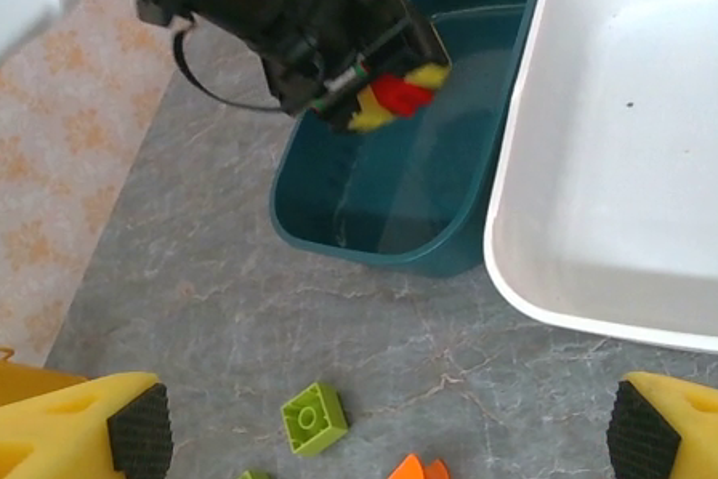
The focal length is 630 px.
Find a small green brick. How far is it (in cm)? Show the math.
Position in the image: (313, 415)
Edges: (304, 391), (323, 449)
Size in pixels = sqrt((323 - 304)**2 + (449 - 391)**2) = 61 px
Real size ~ 3.7 cm
Depth = focal length * real size / size in pixels = 630 * 3.7 / 61 = 38.2 cm
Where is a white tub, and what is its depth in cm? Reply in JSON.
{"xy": [673, 202], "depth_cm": 34.7}
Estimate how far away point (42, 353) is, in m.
0.679
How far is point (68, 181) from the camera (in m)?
0.711
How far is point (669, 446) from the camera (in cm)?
7.6
